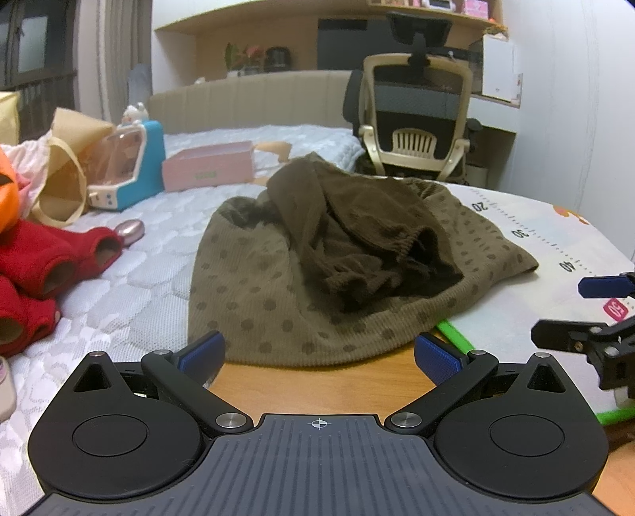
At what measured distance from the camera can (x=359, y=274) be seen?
239 millimetres

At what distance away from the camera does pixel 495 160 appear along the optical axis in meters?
1.696

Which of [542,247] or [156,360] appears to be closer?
[156,360]

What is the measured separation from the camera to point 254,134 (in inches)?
52.06

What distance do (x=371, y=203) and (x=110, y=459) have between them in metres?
0.360

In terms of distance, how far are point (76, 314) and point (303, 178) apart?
0.344m

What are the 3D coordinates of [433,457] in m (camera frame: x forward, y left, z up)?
(0.046, -0.023, -0.039)

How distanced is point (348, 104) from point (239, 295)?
46.44 inches

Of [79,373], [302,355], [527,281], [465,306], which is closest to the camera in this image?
[79,373]

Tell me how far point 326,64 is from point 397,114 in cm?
89.0

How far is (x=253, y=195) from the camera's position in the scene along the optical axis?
525 millimetres

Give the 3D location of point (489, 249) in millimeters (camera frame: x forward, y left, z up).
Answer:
(283, -184, 14)

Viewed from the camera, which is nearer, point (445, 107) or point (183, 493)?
point (183, 493)

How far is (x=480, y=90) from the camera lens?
141.6 centimetres

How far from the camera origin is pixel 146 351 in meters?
0.216

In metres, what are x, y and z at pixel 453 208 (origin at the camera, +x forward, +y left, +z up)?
(0.375, -0.184, 0.074)

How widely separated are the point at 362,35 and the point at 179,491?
2.204 meters

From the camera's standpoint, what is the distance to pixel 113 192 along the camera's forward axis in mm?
480

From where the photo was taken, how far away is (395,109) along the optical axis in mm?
1170

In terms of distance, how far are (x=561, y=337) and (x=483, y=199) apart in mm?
430

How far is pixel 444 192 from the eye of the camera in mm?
394

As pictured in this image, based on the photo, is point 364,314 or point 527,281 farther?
point 527,281

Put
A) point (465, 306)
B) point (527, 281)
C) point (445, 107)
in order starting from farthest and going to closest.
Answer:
1. point (445, 107)
2. point (527, 281)
3. point (465, 306)
